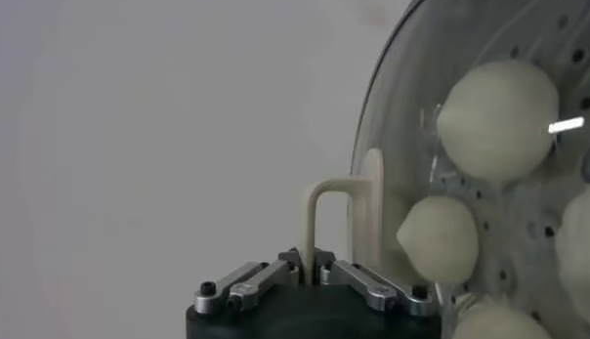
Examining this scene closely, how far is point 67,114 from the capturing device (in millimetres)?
483

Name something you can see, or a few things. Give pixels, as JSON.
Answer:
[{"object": "handle", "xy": [369, 214]}]

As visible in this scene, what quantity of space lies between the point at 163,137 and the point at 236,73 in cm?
14.8

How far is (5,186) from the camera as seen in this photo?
0.469 metres

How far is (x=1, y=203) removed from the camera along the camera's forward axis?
46.6cm

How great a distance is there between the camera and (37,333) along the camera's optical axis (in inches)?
17.64

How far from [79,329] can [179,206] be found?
8.80 inches

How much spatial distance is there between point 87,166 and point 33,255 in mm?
149

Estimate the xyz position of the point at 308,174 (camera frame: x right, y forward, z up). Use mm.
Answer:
(20, 488, -8)

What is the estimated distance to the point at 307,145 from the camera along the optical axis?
49.1 cm

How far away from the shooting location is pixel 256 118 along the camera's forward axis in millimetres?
490

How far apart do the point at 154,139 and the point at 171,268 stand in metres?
0.194

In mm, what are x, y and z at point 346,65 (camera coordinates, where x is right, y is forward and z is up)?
(80, 505, 161)

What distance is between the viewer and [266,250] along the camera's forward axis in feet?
1.558

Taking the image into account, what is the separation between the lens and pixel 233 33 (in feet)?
1.637
